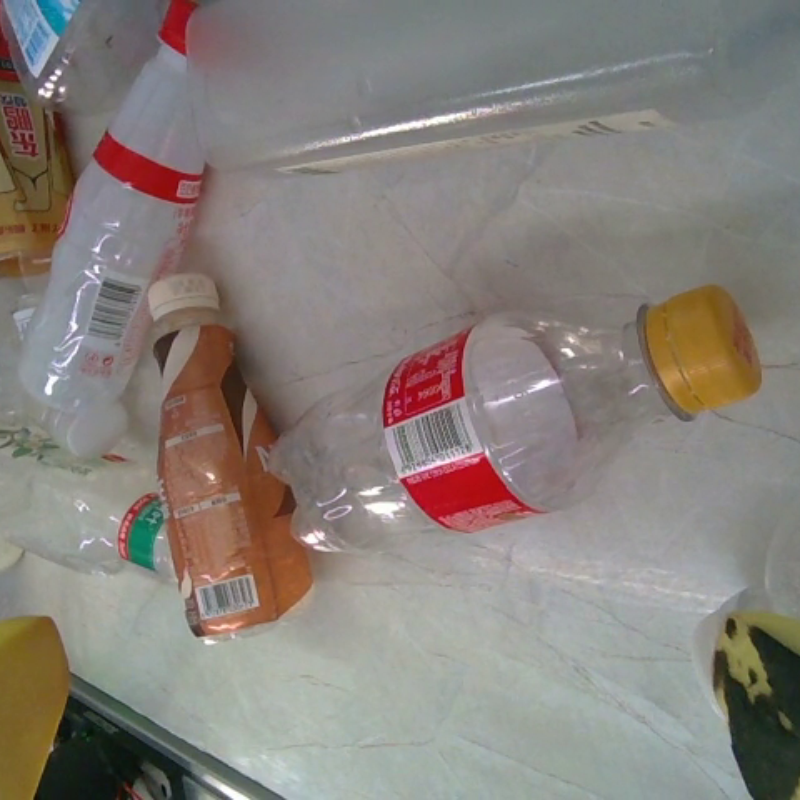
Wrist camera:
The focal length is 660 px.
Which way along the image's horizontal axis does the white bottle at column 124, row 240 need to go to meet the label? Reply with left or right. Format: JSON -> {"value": "right"}
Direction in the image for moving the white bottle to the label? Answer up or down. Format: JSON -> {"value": "down"}
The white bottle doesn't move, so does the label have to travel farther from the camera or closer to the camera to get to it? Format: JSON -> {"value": "farther"}
